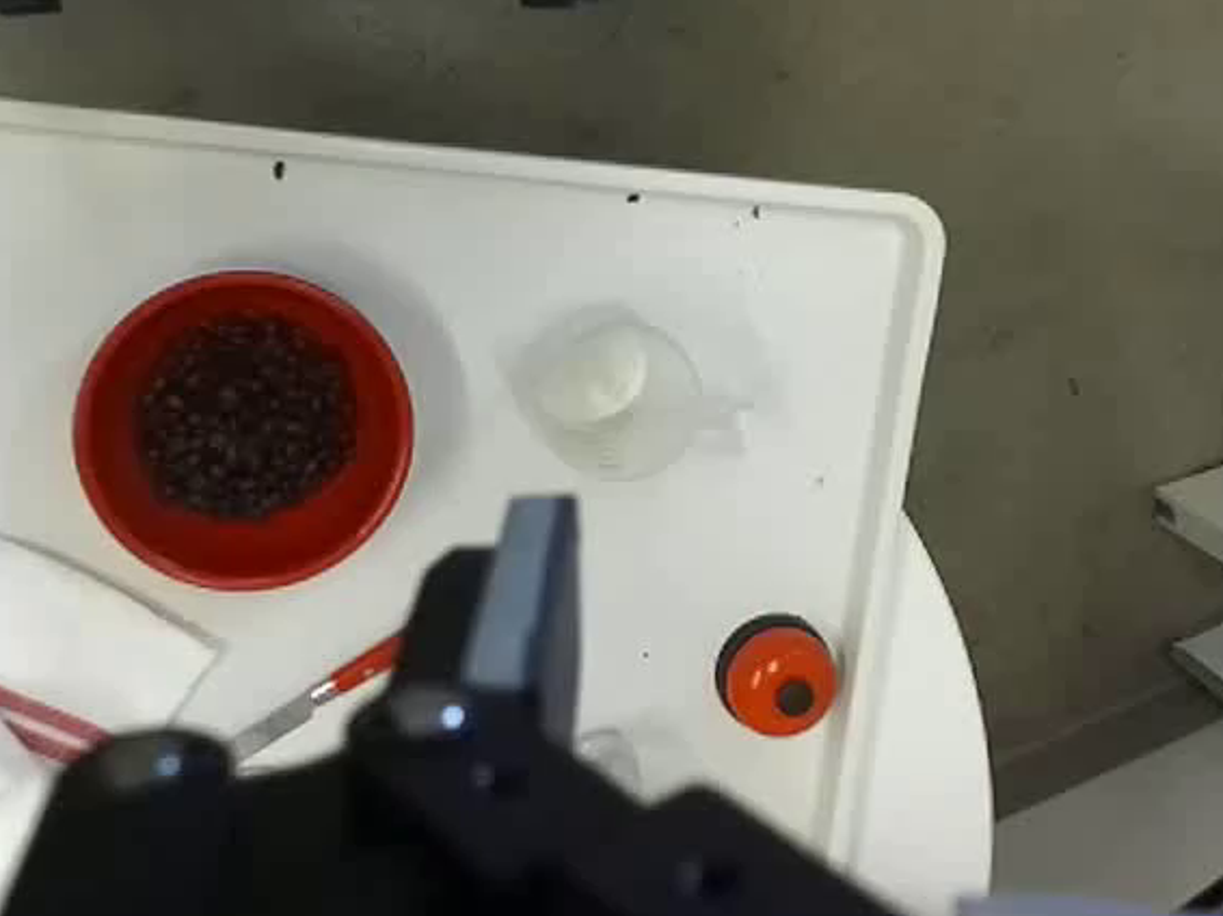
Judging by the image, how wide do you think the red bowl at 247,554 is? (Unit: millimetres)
167 mm
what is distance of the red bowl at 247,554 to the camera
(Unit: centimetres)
83.2 cm
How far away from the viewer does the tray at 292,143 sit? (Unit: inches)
32.0 in
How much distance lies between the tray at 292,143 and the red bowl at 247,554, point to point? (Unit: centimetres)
21.6 cm
